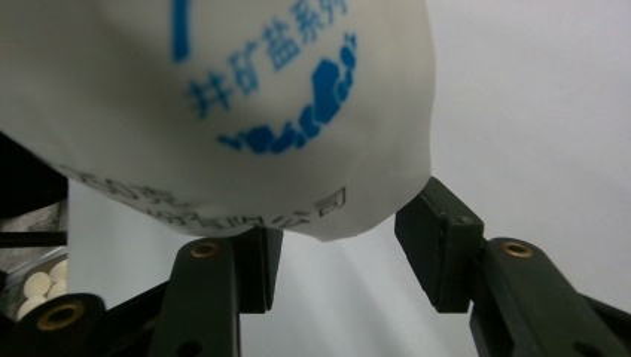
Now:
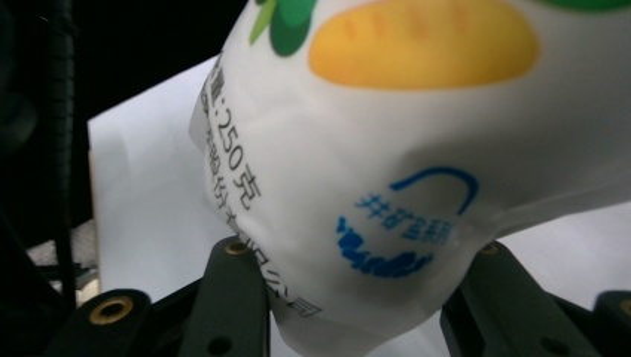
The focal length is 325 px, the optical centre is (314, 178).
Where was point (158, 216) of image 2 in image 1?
[128, 262]
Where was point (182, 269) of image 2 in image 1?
hidden
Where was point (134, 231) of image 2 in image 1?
[103, 276]
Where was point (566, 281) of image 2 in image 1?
out of view
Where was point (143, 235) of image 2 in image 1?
[111, 283]
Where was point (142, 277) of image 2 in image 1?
hidden
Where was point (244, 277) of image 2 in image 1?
on the gripper
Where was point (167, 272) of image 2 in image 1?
hidden
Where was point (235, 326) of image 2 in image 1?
on the gripper
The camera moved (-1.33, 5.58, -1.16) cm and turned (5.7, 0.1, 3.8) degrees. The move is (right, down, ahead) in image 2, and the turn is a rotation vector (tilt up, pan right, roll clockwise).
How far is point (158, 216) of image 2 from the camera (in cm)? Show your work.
Match in image 1: (128, 262)
Lens distortion: small
Corrected for the turn = (128, 262) rotated by (-5.7, -0.1, -3.8) degrees = (128, 310)
Disparity in y = 310 - 216 = 94 px
Pixels from centre = 310 - 178 = 132 px
Depth = (focal length × move down - pixels from centre × move ahead) / disparity = (325 × 5.58 - 132 × (-1.16)) / 94 = (1813.5 - (-153.12)) / 94 = 1966.62 / 94 = 20.9 cm
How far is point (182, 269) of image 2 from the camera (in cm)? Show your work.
Match in image 1: hidden, so can't triangulate
Depth ≈ 17.3 cm
